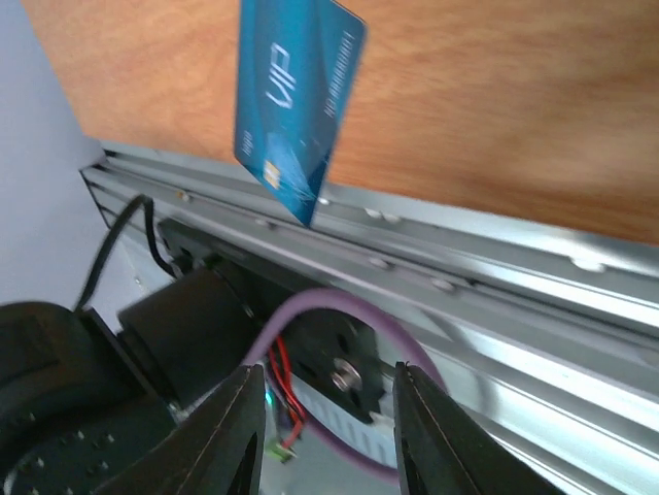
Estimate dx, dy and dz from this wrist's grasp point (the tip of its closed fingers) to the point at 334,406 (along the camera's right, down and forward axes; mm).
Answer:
(4, 55, 127)

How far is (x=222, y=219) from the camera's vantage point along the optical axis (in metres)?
0.242

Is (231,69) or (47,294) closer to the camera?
(231,69)

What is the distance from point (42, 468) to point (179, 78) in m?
0.170

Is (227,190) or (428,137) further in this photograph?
(227,190)

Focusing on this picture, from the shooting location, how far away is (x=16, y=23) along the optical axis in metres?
0.368

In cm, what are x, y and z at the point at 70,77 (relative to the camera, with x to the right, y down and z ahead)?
(-20.1, -13.1, 31.5)

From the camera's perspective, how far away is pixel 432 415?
7.0cm

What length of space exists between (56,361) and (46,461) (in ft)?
0.116

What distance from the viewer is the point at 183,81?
0.189 m

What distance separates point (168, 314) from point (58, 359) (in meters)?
0.050

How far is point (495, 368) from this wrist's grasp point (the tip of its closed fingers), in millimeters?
65

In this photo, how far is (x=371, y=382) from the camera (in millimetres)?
176

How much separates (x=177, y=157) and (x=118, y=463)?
191 millimetres

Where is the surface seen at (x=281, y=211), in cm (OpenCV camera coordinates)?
(-2.4, -1.7, 21.7)

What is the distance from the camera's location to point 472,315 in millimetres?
133

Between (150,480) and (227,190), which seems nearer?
(150,480)

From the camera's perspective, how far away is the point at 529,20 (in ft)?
0.258

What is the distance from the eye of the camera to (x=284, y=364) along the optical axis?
0.209 meters

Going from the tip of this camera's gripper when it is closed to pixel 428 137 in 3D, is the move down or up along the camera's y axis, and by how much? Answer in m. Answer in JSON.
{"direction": "up", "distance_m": 0.062}

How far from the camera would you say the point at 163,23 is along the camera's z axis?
177mm

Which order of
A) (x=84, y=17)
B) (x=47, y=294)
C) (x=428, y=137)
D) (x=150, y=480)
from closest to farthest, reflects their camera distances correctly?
1. (x=150, y=480)
2. (x=428, y=137)
3. (x=84, y=17)
4. (x=47, y=294)

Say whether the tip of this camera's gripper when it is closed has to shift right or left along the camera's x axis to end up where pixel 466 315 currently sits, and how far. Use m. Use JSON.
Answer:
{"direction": "right", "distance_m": 0.046}

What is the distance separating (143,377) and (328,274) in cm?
9.6

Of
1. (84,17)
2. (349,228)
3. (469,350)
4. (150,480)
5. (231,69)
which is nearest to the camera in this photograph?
(150,480)

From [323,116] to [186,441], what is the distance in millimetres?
104

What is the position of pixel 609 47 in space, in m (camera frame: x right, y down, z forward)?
(0.051, -0.035, 0.072)
